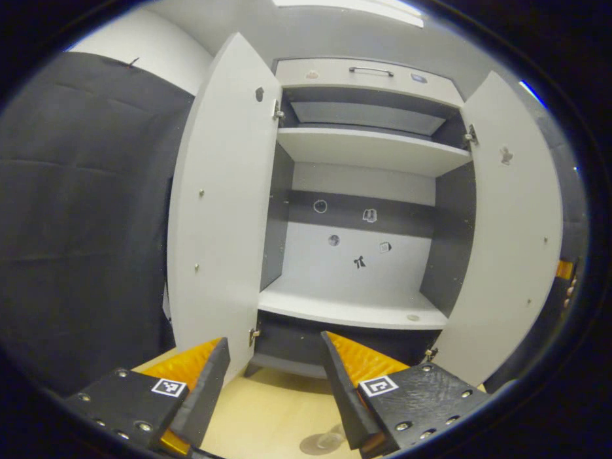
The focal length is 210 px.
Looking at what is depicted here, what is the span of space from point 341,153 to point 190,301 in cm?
58.1

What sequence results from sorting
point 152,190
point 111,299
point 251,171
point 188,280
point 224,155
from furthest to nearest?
point 152,190 → point 111,299 → point 251,171 → point 224,155 → point 188,280

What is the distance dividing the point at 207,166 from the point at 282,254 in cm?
52.8

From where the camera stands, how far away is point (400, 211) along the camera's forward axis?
678 millimetres

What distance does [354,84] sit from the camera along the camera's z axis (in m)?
0.407

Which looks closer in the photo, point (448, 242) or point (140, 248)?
point (448, 242)

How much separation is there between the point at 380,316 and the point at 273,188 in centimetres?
46.2

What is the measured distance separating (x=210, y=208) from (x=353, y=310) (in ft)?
1.436

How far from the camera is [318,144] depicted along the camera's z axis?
539 mm

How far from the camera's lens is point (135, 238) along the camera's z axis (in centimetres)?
75.5

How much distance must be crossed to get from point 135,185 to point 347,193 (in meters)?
0.960

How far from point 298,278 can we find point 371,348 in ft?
1.323

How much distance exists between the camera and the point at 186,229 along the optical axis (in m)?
0.203

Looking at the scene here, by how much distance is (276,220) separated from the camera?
597 millimetres

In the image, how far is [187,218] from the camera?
7.97 inches

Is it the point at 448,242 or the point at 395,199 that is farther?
the point at 395,199

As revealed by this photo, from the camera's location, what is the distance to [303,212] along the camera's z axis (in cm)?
74.5

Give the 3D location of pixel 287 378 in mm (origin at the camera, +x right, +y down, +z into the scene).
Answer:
(-34, 576, 544)

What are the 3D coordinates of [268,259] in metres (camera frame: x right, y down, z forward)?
(-0.103, 0.095, 0.569)

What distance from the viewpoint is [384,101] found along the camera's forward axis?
1.536 ft

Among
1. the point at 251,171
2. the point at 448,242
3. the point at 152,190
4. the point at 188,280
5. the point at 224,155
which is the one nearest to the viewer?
the point at 188,280

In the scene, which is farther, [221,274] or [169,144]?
[169,144]

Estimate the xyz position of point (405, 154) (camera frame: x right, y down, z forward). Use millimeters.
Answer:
(291, -235, 511)
